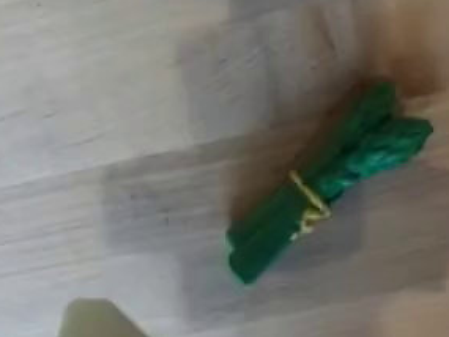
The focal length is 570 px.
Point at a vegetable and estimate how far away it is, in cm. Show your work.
Position in the image: (326, 181)
Endpoints: (228, 265), (400, 115)
Apparent size = sqrt((400 - 228)**2 + (265 - 115)**2) = 228 px
Physical size ~ 9.1 cm
Distance from the camera = focal length * physical size / apparent size = 570 * 9.1 / 228 = 22.8 cm
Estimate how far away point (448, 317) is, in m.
0.286
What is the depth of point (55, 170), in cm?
24.9
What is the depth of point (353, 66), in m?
0.239
